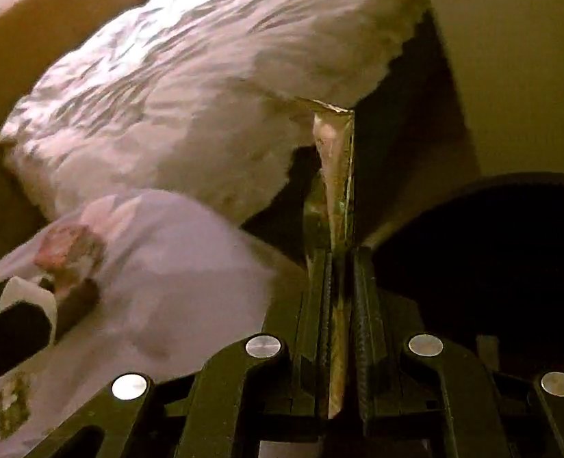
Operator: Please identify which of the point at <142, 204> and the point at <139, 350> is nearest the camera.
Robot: The point at <139, 350>
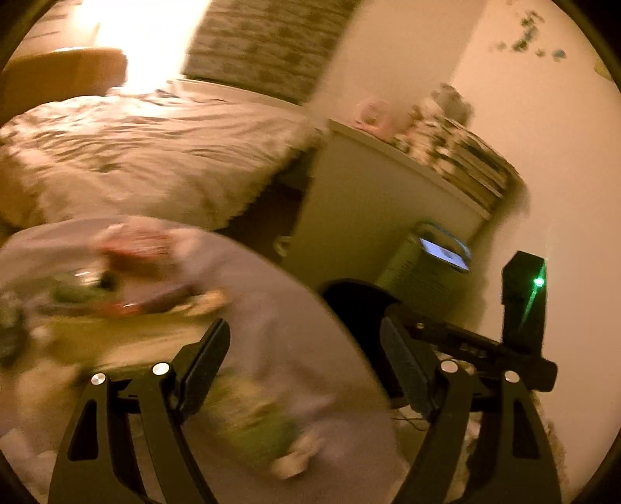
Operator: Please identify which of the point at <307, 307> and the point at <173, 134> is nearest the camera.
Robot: The point at <307, 307>
